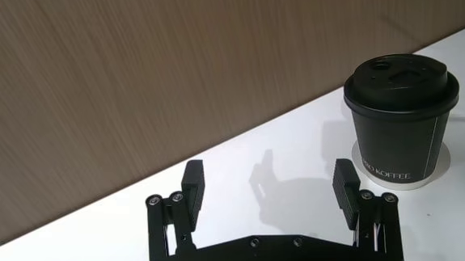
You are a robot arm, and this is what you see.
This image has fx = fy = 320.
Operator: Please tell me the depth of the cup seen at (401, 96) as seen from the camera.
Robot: 22.5 centimetres
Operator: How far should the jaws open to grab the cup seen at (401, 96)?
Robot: 8.1 centimetres
